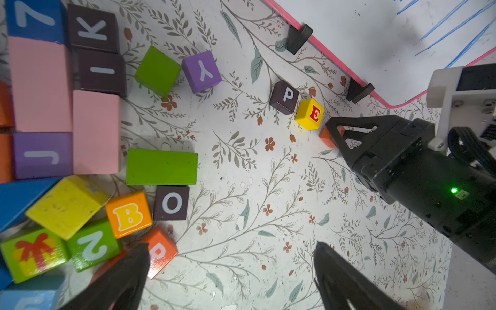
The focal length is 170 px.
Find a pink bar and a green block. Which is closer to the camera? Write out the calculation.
Pink bar: at (40, 59), depth ≈ 12.3 cm
Green block: at (154, 167), depth ≈ 15.6 cm
Comparison: 12.3 < 15.6
Answer: pink bar
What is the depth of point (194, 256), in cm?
19.1
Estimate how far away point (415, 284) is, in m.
0.405
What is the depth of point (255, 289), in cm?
22.5
